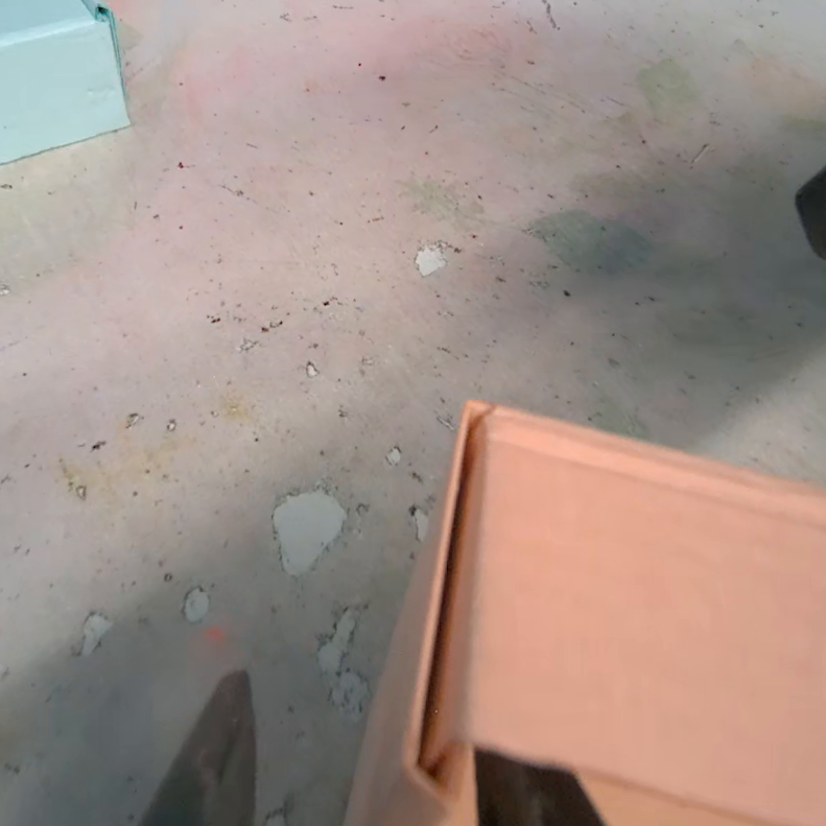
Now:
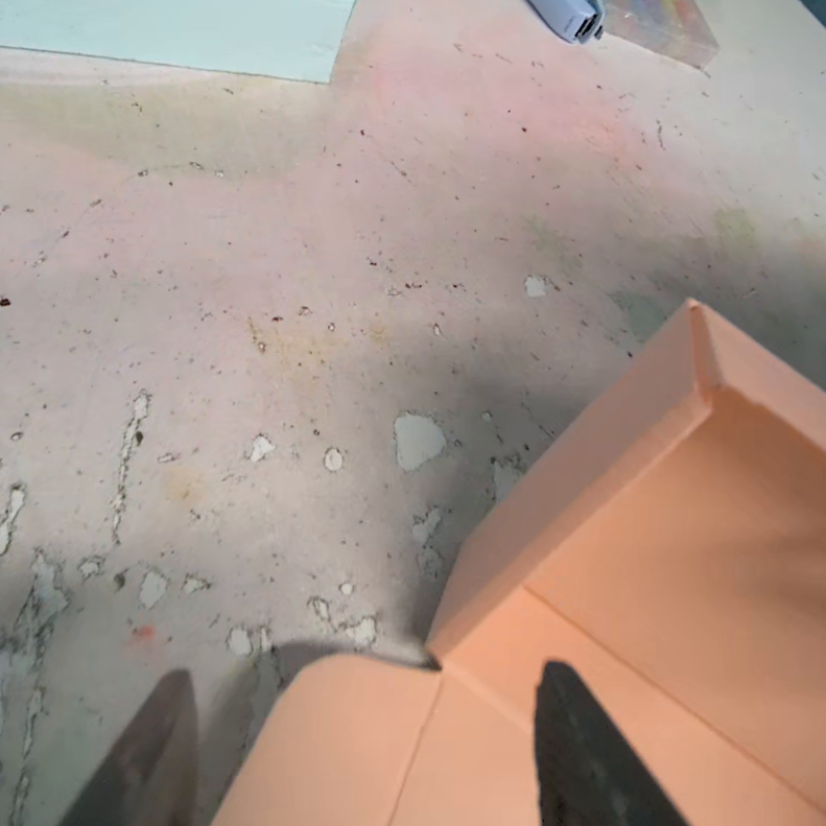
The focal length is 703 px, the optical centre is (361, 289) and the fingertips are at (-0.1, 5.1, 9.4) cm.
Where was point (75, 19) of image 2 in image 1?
out of view
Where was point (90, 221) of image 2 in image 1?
out of view
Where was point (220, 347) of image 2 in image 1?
[25, 516]
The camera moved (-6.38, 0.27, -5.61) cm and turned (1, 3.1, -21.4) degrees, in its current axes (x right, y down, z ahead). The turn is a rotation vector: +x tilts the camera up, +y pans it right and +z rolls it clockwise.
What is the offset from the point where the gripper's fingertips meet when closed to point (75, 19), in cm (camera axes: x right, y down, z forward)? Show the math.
In image 1: out of view, so can't triangulate
Depth by eye ≈ 27.3 cm
Right of the camera ≈ -11.1 cm
Down from the camera ≈ -9.8 cm
From the fingertips = (right, down, depth) - fingertips = (-11.1, -9.8, 27.3) - (-0.1, 5.1, 9.4) = (-11.0, -14.9, 17.9) cm
If I closed now, would that point be between the fingertips? no
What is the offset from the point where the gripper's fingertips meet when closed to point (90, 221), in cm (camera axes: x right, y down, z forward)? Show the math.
In image 1: out of view, so can't triangulate
Depth by eye ≈ 24.0 cm
Right of the camera = (x - centre x) · depth / focal length = (90 - 361) · 24.0 / 703 = -9.3 cm
Down from the camera = (y - centre y) · depth / focal length = (221 - 289) · 24.0 / 703 = -2.3 cm
From the fingertips = (right, down, depth) - fingertips = (-9.3, -2.3, 24.0) - (-0.1, 5.1, 9.4) = (-9.2, -7.4, 14.6) cm
If I closed now, would that point be between the fingertips? no
